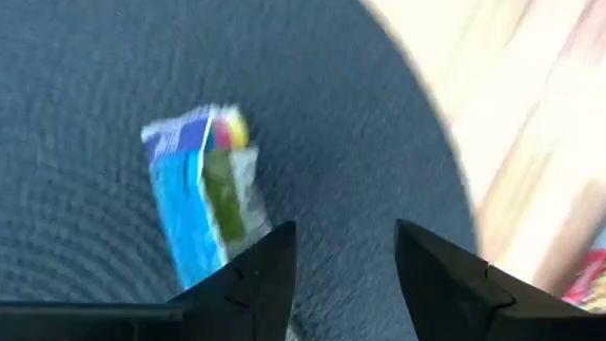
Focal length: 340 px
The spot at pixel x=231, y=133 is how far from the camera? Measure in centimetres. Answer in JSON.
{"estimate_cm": 11.5}
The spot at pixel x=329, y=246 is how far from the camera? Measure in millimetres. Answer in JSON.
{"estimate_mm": 133}
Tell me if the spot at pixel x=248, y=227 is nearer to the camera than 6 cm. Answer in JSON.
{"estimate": false}
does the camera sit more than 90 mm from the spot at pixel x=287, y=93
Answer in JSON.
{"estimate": true}
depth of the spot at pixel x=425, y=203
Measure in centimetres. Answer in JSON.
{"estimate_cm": 14.1}
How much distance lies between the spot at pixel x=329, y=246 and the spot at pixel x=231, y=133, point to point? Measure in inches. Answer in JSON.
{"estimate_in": 2.2}
